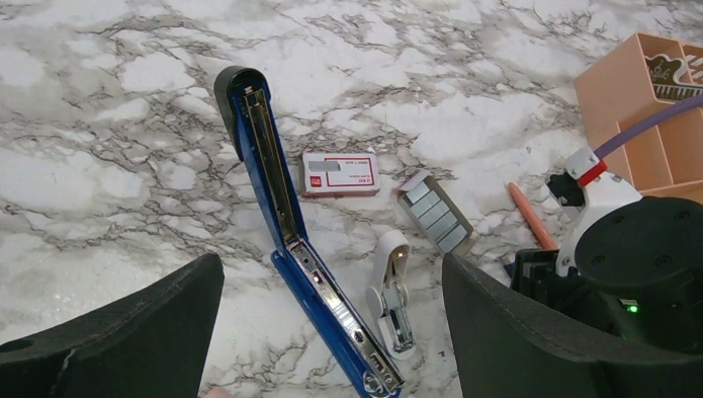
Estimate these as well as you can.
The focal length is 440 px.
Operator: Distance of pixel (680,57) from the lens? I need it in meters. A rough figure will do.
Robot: ~0.47 m
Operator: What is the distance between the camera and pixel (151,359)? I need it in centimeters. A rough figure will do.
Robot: ~9 cm
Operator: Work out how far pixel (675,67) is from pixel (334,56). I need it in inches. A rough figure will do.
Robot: ~14 in
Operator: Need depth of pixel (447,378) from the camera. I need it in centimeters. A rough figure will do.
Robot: ~37 cm
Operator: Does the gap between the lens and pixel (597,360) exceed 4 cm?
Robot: yes
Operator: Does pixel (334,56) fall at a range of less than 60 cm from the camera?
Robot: yes
